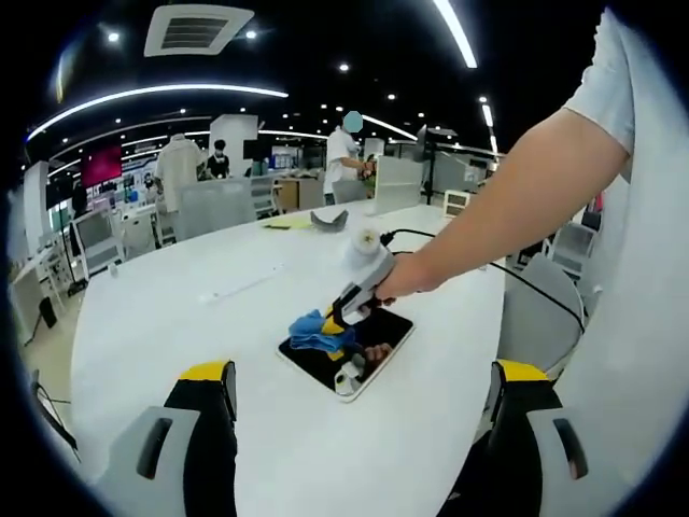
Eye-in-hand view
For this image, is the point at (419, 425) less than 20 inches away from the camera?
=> yep
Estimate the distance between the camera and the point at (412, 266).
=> 12.2 inches
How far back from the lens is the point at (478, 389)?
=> 11.7 inches
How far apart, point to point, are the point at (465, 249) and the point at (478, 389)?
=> 9.4 inches
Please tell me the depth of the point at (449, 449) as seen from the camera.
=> 8.1 inches
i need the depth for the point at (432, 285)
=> 12.4 inches
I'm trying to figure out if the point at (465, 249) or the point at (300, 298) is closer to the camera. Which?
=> the point at (465, 249)
